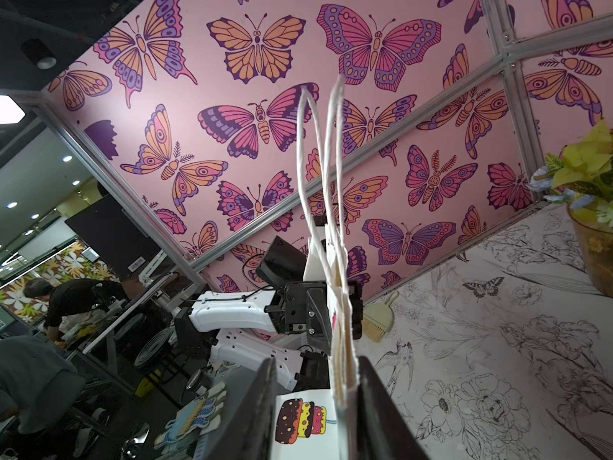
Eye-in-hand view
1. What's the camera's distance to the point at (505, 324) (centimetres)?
53.9cm.
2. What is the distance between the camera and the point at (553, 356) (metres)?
0.455m.
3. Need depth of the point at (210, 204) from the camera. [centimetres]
76.1cm.
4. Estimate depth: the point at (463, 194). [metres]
0.764m.
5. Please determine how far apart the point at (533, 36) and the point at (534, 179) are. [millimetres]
342mm.
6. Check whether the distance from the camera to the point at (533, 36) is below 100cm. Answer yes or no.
Yes.
